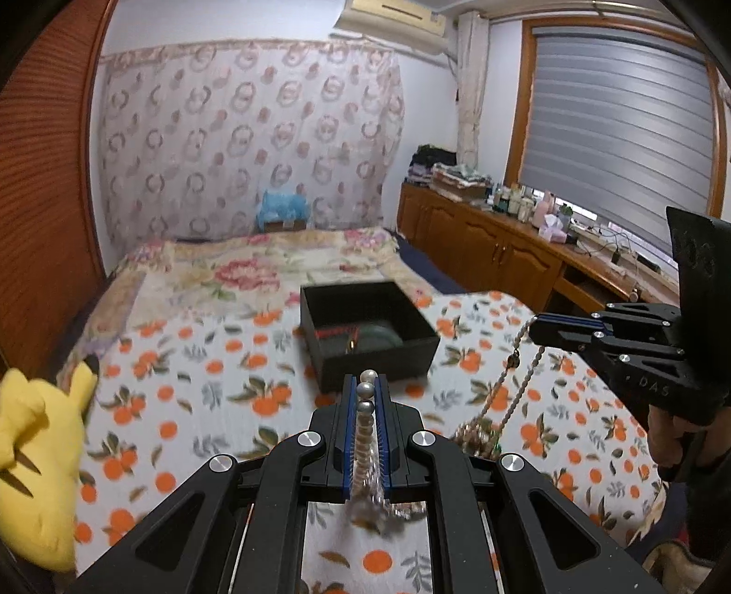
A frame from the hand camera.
A straight line from the orange-print bedspread near 180,391 to the surface at 220,100 would be 2.010 metres long.
The surface at 220,100 lies at roughly 1.415 metres from the camera.
The orange-print bedspread near 180,391 appears at a camera distance of 0.248 metres.
Between the surface at 536,297 and the surface at 390,370, the one closer to the camera is the surface at 390,370.
The surface at 182,453 sits 0.190 metres from the camera.
Measured from the camera, the surface at 527,155 is 1.642 metres away.
From where the picture was taken, the surface at 191,96 is about 1.297 metres away.
The distance between the lens and the surface at 248,292 is 0.946 metres.
